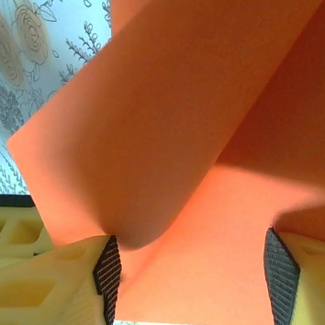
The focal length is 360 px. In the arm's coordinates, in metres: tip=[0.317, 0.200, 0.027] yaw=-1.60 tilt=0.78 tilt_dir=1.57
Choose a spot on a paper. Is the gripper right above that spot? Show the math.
Paper: at (260, 78)
Spot straight below the gripper: (216, 231)
Offset right in the picture: about 0.010 m
Offset up in the picture: about 0.047 m
Picture right, in the arm's axes = (cos(yaw), sin(yaw)) = (cos(-1.60), sin(-1.60)) = (-0.029, -1.000)
Picture up, in the arm's axes = (-sin(yaw), cos(yaw)) = (1.000, -0.029)
Move = offset right * picture right + offset up * picture up = 0.010 * (-0.029, -1.000) + 0.047 * (1.000, -0.029) = (0.047, -0.011) m
New position = tip + move = (0.317, 0.200) + (0.047, -0.011) = (0.364, 0.189) m
Distance to move = sqrt(0.047^2 + (-0.011)^2) = 0.048 m
Lined up (within 0.02 m)? 0.048 >= 0.02, so no
